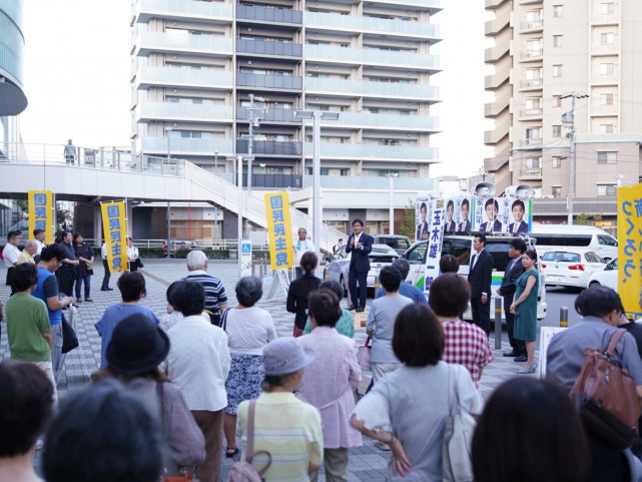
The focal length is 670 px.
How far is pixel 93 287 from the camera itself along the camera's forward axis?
22.2m

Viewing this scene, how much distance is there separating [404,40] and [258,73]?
1306 cm

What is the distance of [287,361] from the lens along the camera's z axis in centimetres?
333

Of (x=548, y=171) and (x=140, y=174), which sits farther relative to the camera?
(x=548, y=171)

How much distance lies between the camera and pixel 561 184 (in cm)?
5467

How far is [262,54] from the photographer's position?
168ft

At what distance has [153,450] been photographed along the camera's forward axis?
66.1 inches

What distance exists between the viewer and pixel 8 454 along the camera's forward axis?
2.27 m

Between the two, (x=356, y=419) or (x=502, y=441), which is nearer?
(x=502, y=441)

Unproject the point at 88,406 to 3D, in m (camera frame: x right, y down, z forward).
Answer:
(-0.59, 0.42, 1.68)

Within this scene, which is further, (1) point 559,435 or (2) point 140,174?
(2) point 140,174

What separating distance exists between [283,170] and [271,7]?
41.7 ft

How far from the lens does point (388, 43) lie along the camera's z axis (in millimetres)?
55044

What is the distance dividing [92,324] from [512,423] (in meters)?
13.0

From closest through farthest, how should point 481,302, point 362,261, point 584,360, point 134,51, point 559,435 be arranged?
point 559,435
point 584,360
point 481,302
point 362,261
point 134,51

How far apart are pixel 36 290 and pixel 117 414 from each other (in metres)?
5.76

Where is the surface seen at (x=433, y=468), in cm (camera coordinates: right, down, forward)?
(52, 105, 307)

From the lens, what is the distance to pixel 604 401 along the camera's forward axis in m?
3.30

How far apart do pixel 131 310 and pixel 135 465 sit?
136 inches

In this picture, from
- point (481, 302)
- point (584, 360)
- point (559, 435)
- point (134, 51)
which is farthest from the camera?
point (134, 51)

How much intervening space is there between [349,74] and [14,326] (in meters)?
50.8

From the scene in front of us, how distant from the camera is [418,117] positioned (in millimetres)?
54018

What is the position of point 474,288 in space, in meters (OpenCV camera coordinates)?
(2.37, 0.73, 10.33)
